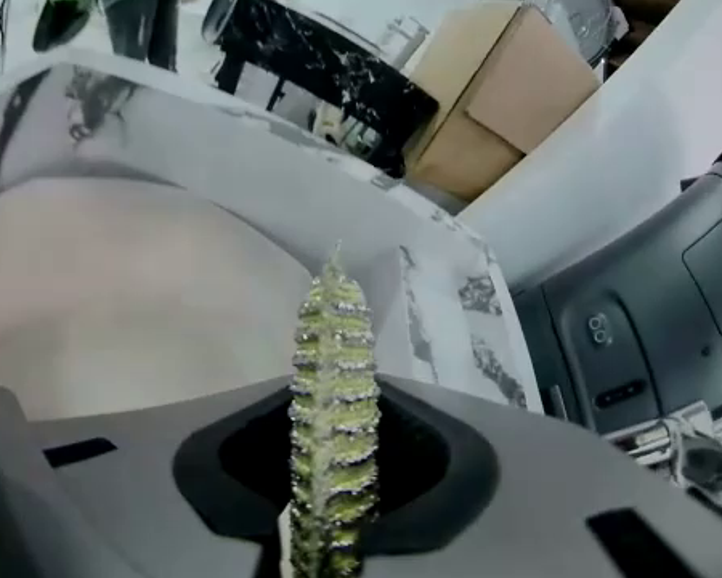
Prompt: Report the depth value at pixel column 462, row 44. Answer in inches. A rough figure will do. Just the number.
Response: 15

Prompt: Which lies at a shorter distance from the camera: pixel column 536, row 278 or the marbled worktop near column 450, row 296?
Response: marbled worktop near column 450, row 296

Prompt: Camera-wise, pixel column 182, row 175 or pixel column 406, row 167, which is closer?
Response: pixel column 182, row 175

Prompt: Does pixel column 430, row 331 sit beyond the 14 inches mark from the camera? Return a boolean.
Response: false

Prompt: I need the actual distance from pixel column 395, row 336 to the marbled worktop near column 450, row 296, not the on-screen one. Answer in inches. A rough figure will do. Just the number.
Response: 3

